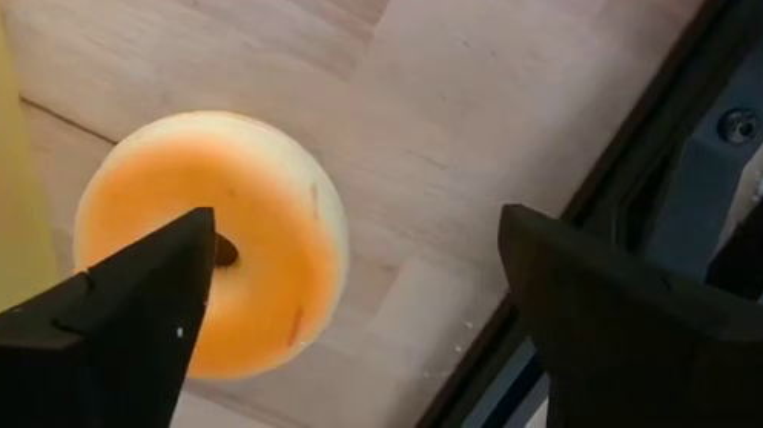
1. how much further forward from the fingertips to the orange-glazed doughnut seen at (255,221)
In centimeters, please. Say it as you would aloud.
three centimetres
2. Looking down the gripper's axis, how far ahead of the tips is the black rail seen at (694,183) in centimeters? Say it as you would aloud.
two centimetres
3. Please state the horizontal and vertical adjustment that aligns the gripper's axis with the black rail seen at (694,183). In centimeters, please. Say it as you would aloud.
right eight centimetres, then up zero centimetres
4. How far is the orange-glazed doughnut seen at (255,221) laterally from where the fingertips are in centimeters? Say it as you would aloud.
left three centimetres
